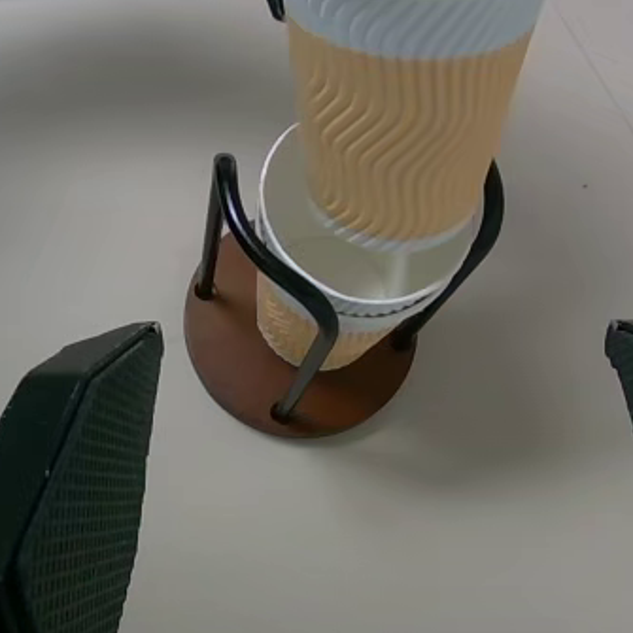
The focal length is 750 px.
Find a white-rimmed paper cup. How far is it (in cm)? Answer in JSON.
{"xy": [409, 42], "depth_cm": 16.4}
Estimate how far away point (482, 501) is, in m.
0.313
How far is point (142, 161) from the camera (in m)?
0.357
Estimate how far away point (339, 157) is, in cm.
20.1
